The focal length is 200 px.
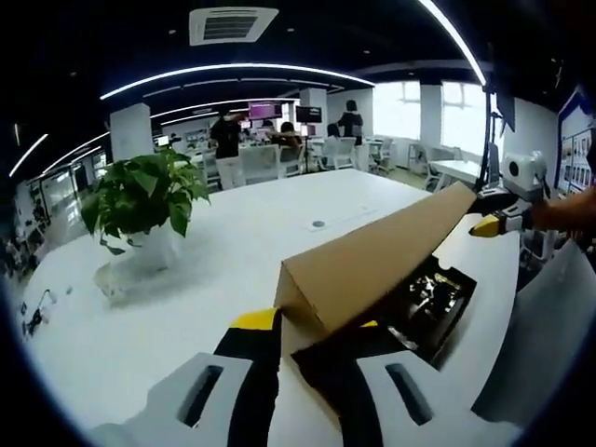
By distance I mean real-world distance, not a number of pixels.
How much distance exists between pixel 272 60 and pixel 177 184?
475.6cm

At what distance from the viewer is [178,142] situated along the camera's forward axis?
15.029ft

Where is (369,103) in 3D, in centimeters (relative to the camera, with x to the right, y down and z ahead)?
(206.9, -378.1, 525.8)

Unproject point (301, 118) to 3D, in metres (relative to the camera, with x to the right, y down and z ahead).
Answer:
(-0.070, -2.077, 3.592)

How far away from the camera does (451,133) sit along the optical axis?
138.95 inches

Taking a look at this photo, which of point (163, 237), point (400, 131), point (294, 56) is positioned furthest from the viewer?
point (400, 131)

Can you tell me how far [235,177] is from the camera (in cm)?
263.3

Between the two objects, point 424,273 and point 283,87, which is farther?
point 283,87

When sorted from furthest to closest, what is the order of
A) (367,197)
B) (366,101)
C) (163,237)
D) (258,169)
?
(366,101) → (258,169) → (367,197) → (163,237)

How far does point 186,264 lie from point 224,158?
237.9cm

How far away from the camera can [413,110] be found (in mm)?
4181

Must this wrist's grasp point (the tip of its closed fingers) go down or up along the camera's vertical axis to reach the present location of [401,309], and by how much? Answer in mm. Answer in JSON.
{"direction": "down", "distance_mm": 76}

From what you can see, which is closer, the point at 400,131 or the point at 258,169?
the point at 258,169

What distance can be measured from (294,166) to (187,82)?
3995 millimetres

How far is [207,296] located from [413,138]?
5718mm

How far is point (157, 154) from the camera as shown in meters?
0.306

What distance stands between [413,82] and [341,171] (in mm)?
5137

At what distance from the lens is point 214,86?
4.229 meters

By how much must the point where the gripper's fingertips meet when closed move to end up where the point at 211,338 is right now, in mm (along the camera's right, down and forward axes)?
(-153, 145, 137)

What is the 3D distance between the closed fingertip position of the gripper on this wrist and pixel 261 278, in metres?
0.300

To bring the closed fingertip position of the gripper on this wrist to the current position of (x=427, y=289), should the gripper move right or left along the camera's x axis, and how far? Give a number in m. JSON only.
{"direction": "right", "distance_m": 0.200}

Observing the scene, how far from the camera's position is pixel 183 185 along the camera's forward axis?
1.404ft

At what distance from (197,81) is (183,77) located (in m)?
0.548

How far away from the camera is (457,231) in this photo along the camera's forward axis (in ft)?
1.745

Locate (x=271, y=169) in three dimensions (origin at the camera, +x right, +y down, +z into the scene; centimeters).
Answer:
(-39.9, -63.2, 228.3)

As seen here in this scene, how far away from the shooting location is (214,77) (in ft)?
12.247

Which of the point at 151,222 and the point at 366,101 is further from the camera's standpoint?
the point at 366,101
